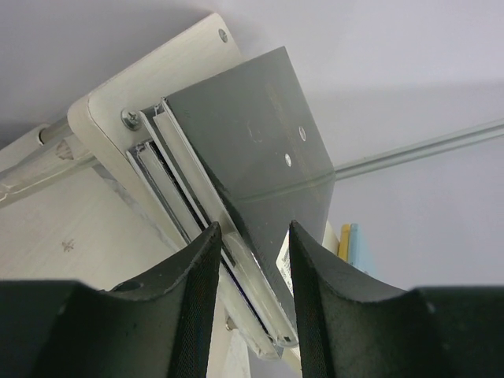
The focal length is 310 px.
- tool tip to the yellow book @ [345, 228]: 32.4cm.
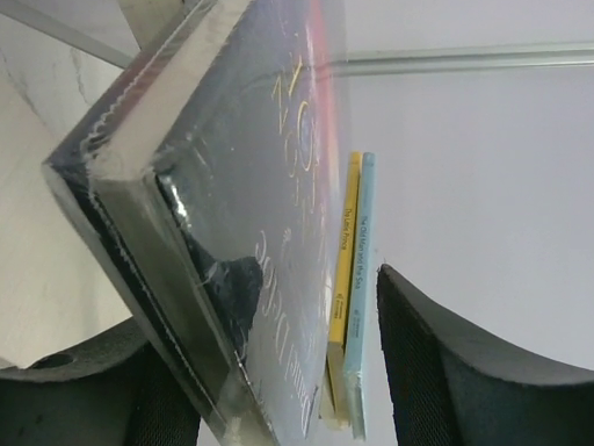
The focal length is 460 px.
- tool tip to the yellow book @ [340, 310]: 18.9cm.
